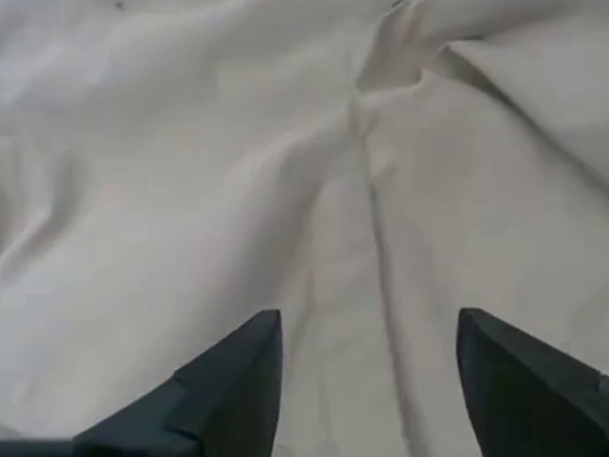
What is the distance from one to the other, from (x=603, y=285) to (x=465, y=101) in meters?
0.115

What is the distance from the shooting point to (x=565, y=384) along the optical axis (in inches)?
2.79

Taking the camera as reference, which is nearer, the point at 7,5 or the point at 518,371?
the point at 518,371

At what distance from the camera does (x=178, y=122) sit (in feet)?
0.981

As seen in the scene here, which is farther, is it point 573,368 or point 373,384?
point 373,384

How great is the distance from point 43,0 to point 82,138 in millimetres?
97

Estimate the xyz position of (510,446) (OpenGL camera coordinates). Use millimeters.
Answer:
(36, -38, -86)

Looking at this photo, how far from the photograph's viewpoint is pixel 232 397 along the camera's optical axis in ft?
0.216

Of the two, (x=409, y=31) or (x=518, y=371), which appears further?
(x=409, y=31)

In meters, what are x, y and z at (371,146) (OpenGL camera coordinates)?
(0.036, 0.044, -0.277)

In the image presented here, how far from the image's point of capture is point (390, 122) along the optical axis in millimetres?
277

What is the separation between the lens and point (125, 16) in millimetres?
316

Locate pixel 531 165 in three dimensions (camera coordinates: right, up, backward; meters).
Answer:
(0.116, 0.032, -0.260)

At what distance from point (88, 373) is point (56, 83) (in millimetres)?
173

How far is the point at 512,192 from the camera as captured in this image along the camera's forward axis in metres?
0.260

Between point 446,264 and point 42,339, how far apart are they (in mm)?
215

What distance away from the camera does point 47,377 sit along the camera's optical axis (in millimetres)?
270

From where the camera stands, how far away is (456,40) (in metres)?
0.278

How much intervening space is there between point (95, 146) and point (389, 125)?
16.7 cm

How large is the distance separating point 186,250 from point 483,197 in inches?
6.24

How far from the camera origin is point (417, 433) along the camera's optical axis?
0.244 m
